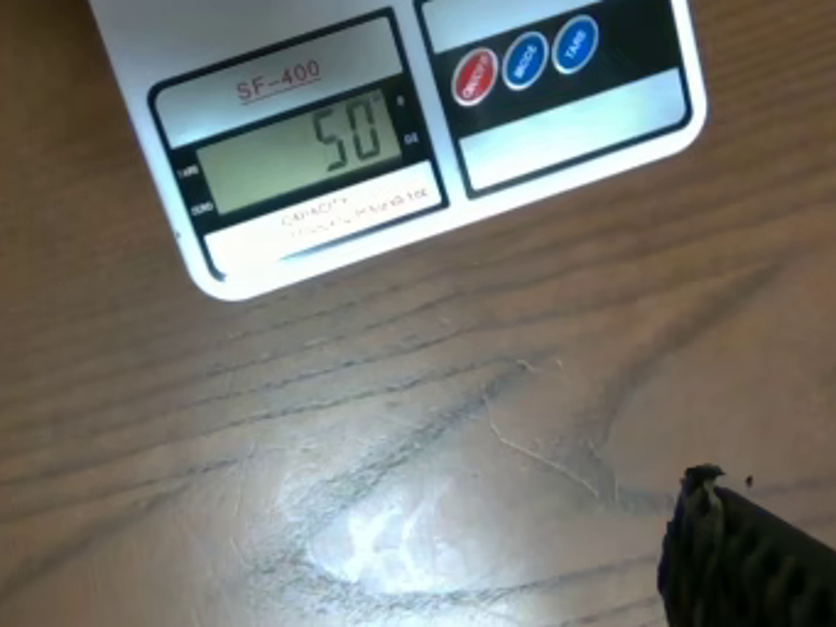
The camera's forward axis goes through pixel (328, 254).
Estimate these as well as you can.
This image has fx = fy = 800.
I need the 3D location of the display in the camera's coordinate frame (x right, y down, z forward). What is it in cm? 0.2, -3.0, 21.1
